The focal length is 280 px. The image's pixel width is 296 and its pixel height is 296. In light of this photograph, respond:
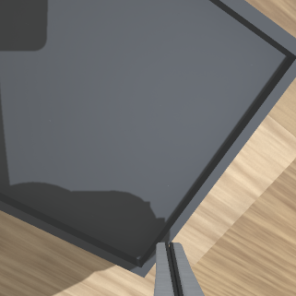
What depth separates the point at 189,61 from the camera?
0.170 m

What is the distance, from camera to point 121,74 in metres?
0.167

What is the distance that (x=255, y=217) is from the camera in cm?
20.8

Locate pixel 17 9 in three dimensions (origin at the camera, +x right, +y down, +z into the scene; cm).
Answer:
(-7.2, -7.6, 15.3)

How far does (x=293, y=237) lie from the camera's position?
8.50 inches

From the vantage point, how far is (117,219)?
0.632 ft

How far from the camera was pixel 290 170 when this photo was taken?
20.0 cm

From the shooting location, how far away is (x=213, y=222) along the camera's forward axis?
0.669 ft

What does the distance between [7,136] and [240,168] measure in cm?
15.5

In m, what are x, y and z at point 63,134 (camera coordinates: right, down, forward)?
(-0.054, -0.009, 0.173)

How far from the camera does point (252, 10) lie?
0.519 ft

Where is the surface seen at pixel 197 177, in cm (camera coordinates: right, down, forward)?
(3.3, 2.0, 19.0)

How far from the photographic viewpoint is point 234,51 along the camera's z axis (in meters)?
0.171
